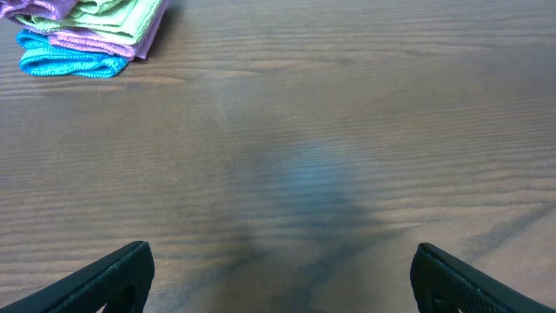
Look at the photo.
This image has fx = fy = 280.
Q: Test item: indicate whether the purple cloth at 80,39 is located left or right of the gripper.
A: I'd say left.
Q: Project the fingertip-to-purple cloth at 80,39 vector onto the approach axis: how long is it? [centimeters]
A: The purple cloth at 80,39: 21.7 cm.
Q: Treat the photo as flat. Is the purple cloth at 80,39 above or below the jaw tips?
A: In the photo, the purple cloth at 80,39 is above the jaw tips.
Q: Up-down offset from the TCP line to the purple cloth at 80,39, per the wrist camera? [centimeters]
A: Nudge it 5.6 cm up.
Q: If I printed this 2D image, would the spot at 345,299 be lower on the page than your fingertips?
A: Yes.
